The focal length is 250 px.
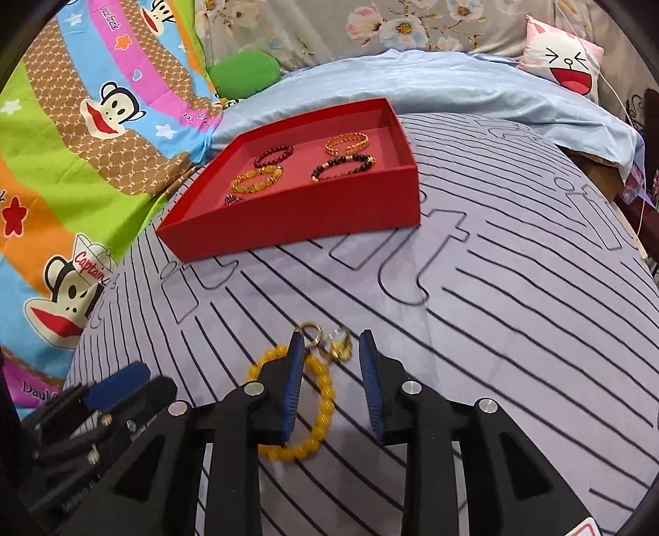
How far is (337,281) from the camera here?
172 mm

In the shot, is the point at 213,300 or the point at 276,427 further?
the point at 213,300

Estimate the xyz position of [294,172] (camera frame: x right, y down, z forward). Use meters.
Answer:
(-0.045, -0.130, 0.296)

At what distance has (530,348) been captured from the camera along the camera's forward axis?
0.10m

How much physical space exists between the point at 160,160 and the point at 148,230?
0.24 metres

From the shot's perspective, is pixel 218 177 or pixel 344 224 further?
pixel 218 177

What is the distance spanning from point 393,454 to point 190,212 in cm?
29.3

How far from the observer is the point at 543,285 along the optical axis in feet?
0.40

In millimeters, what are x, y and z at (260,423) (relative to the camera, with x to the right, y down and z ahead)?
(-21, 44, 65)

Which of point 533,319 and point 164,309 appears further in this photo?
point 164,309

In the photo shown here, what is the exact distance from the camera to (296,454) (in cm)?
10.6

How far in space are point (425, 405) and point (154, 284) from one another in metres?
0.29

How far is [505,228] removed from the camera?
15.8cm

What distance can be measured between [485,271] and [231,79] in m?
1.20

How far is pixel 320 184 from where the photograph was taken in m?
0.16

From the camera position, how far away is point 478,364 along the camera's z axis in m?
0.11

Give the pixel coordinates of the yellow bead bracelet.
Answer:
(317, 412)

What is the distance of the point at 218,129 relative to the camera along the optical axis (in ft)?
1.72
